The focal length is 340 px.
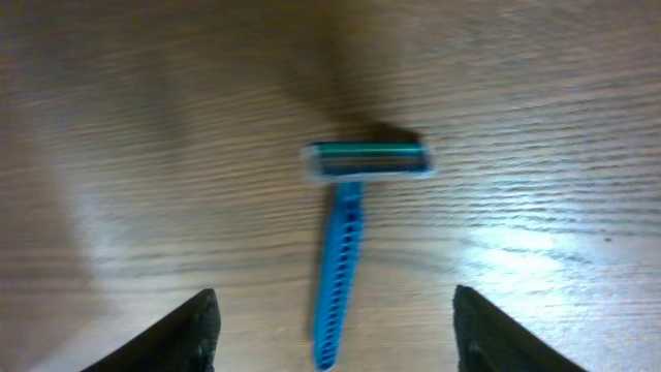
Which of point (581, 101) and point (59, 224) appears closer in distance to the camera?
point (581, 101)

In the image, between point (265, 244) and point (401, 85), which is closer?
point (401, 85)

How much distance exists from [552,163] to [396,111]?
5.6cm

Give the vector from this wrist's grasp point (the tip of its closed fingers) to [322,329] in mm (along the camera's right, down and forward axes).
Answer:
(-2, 29, 53)

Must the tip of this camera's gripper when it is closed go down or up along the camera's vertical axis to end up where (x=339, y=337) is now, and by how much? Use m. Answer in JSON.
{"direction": "down", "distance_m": 0.034}

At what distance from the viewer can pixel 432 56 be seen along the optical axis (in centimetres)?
10.2

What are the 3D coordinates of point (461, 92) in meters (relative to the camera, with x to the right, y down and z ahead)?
(0.042, -0.029, 0.106)

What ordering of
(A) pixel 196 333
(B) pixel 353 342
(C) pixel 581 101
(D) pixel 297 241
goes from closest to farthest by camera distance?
(A) pixel 196 333 < (C) pixel 581 101 < (D) pixel 297 241 < (B) pixel 353 342

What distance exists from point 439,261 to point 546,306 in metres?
0.050

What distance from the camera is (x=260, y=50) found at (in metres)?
0.107

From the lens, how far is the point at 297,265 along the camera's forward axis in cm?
14.3

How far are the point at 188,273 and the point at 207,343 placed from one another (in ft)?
0.243

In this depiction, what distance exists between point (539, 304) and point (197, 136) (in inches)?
5.95

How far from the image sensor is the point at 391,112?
111 millimetres

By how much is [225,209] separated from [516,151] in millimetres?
109

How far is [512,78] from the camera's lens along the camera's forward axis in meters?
0.102

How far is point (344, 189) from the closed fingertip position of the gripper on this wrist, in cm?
4.2

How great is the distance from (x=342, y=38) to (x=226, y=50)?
0.038 metres

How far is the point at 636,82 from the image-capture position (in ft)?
0.323

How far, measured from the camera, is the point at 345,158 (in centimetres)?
10.1

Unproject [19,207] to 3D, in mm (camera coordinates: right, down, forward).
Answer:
(-138, 10, 148)

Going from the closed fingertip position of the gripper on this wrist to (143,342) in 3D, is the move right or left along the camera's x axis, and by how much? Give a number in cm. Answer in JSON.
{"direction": "left", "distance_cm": 3.6}

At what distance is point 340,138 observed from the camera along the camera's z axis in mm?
117

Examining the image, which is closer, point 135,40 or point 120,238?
point 135,40

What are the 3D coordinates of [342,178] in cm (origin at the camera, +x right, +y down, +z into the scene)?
(0.5, -0.2, 10.2)

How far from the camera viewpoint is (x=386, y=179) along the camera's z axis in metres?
0.121

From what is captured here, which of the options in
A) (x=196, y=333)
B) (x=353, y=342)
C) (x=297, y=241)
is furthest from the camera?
(x=353, y=342)
